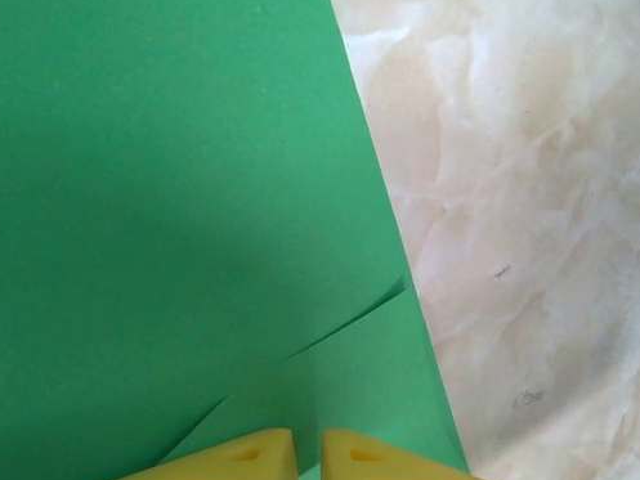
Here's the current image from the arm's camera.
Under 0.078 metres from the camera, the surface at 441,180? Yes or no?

no

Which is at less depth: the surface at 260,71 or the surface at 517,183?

the surface at 260,71

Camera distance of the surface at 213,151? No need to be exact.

0.07 metres

